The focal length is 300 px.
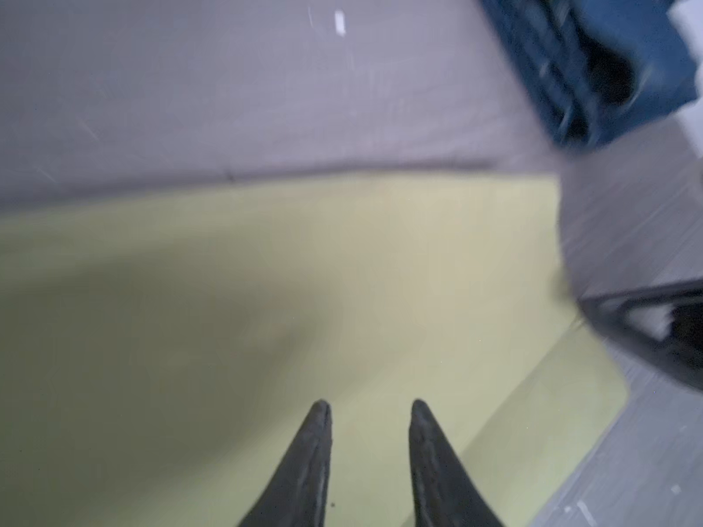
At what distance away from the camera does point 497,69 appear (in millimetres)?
231

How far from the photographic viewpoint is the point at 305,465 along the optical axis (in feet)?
0.227

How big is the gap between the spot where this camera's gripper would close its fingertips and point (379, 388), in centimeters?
6.0

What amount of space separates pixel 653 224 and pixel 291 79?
33.8 cm

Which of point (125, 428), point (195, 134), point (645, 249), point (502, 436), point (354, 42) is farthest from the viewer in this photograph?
point (645, 249)

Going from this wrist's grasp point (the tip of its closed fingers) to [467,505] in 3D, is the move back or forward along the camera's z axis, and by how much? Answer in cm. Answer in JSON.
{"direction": "back", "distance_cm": 3.7}

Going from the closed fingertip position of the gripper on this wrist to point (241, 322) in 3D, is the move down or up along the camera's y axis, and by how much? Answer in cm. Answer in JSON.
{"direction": "up", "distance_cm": 2.2}

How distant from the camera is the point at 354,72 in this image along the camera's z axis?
18.6 cm

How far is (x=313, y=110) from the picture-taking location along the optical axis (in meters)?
0.172

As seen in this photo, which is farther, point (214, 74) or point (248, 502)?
point (214, 74)

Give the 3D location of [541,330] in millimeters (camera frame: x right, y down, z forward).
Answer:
(128, 42, 193)

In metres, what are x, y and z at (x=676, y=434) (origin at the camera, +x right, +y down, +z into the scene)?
(0.247, 0.122, 0.216)

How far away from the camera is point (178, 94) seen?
15.0 centimetres

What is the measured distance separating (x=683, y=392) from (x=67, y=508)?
385 mm

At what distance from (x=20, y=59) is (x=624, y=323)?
1.039ft

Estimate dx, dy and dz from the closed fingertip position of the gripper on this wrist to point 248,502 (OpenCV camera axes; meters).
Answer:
(-0.046, 0.045, 0.032)

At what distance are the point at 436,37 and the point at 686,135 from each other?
34.8 cm

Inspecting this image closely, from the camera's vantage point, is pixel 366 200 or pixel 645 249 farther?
pixel 645 249

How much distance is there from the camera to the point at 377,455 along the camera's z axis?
5.79 inches

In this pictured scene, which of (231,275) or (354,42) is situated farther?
(354,42)

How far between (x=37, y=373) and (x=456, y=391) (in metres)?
0.184

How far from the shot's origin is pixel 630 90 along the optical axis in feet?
0.688

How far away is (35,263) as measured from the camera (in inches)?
4.77

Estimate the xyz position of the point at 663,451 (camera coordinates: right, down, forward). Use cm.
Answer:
(22.8, 12.9, 20.8)

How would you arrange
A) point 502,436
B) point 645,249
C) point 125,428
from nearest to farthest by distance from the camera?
1. point 125,428
2. point 502,436
3. point 645,249

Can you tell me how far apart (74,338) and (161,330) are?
28 mm

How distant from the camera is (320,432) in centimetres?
8.1
